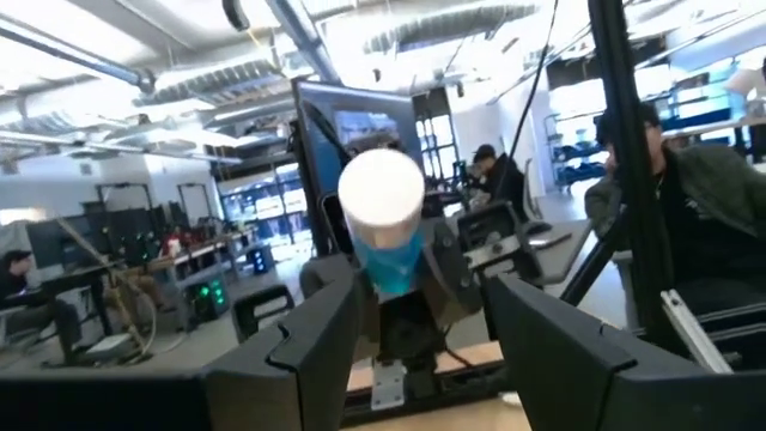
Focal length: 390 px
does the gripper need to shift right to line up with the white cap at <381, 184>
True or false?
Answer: false
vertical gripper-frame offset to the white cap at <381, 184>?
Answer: up 28 millimetres
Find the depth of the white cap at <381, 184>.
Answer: roughly 104 millimetres
